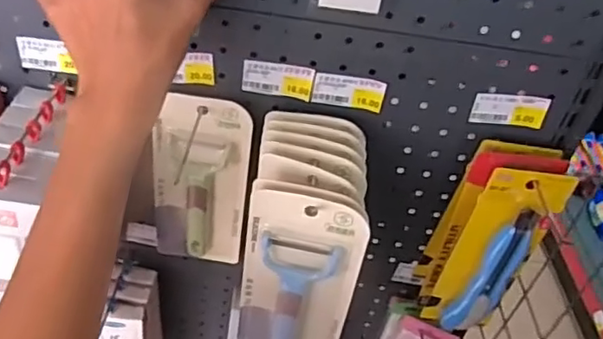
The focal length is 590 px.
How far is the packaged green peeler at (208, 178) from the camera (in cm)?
57.5
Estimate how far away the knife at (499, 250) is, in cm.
53.3
